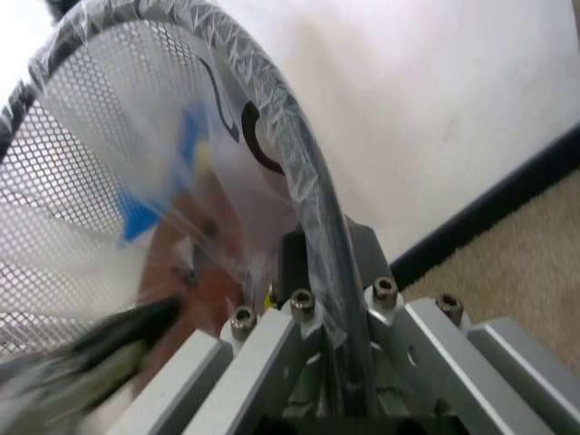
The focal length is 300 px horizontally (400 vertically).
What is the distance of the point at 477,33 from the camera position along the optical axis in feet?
1.276

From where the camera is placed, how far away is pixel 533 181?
45.5 centimetres

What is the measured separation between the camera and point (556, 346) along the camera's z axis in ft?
1.121

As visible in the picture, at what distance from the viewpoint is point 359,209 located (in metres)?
0.478

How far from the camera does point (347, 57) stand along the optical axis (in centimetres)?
40.1

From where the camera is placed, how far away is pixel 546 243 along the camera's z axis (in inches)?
16.36

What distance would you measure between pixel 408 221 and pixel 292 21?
0.295 metres

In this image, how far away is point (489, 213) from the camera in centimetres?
47.4

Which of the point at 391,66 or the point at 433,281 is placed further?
the point at 433,281

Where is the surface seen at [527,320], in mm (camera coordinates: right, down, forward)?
(311, 98, 377)

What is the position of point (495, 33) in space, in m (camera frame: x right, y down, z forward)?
(0.278, -0.187, 0.390)

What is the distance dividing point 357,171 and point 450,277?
207 mm

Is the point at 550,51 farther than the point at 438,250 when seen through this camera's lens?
No

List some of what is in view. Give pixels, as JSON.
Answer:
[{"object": "film-covered rim wire", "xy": [299, 154]}]

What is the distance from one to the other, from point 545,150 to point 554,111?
44 mm

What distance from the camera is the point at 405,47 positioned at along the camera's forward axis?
39.5 cm

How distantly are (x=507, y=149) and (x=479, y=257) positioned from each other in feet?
0.433
